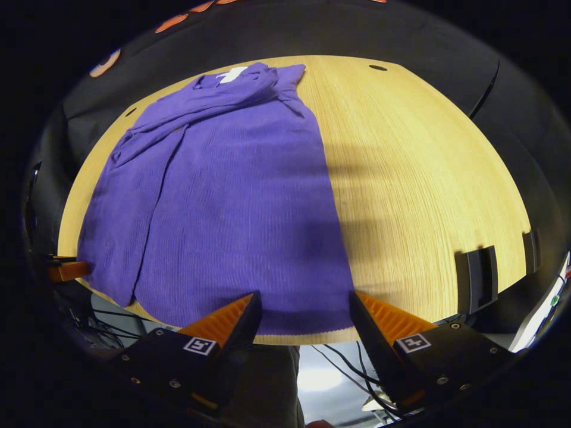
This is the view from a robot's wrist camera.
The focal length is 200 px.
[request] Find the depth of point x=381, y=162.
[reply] 182 mm.
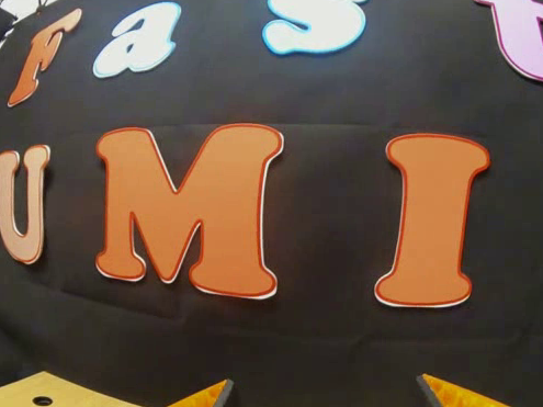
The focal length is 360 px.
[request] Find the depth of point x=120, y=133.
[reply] 612 mm.
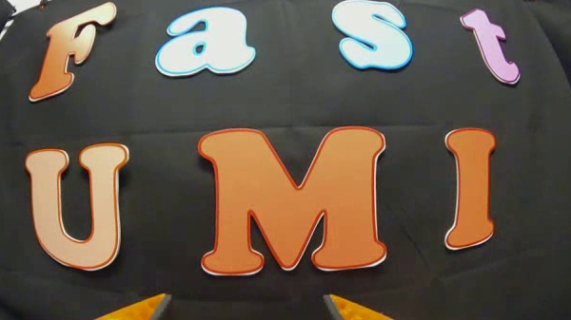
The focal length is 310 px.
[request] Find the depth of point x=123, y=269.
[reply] 578 mm.
